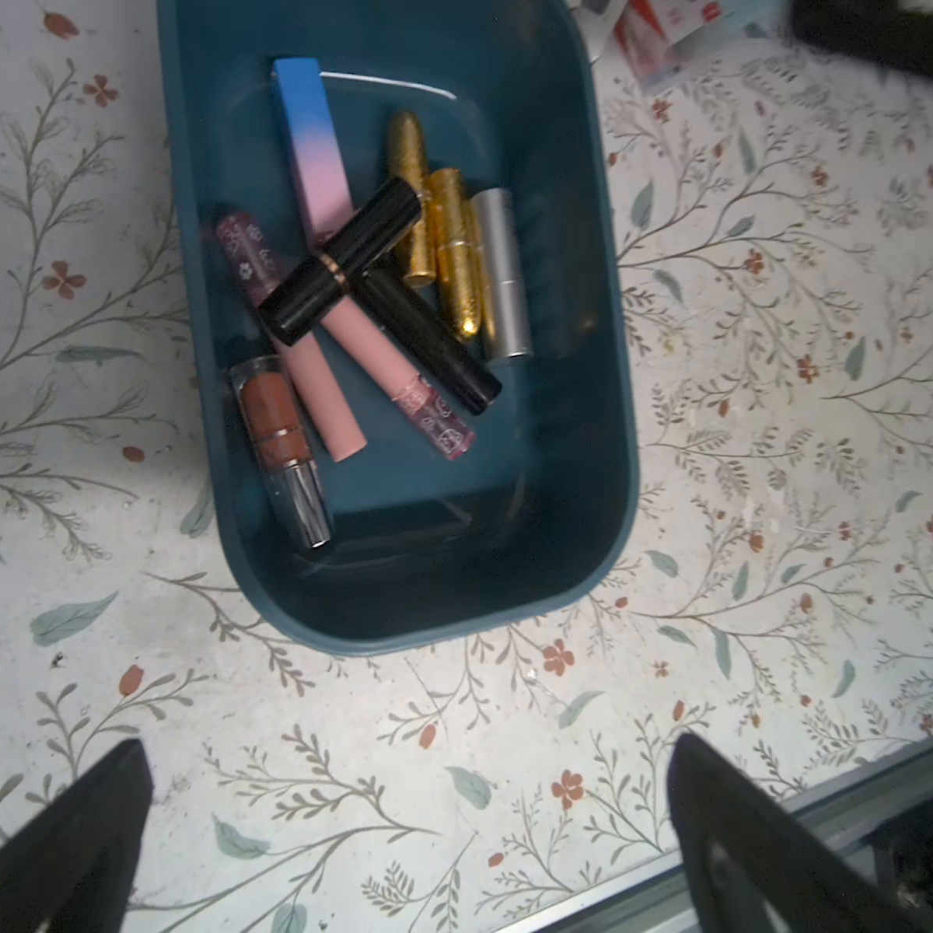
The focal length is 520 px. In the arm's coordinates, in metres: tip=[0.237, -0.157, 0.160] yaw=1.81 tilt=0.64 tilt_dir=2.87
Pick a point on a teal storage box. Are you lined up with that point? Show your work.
Teal storage box: pixel (480, 539)
Going straight down, the gripper lands at: (322, 656)
Offset right in the picture ~ 0.090 m
Offset up in the picture ~ 0.030 m
Picture right, in the arm's axes = (cos(yaw), sin(yaw)) = (cos(1.81), sin(1.81)) = (-0.237, 0.972)
Picture up, in the arm's axes = (-sin(yaw), cos(yaw)) = (-0.972, -0.237)
Move = offset right * picture right + offset up * picture up = 0.090 * (-0.237, 0.972) + 0.030 * (-0.972, -0.237) = (-0.050, 0.080) m
New position = tip + move = (0.237, -0.157) + (-0.050, 0.080) = (0.187, -0.077) m
Distance to move = sqrt((-0.050)**2 + 0.080**2) = 0.094 m
Lined up (within 0.02 m)? 0.094 >= 0.02, so no
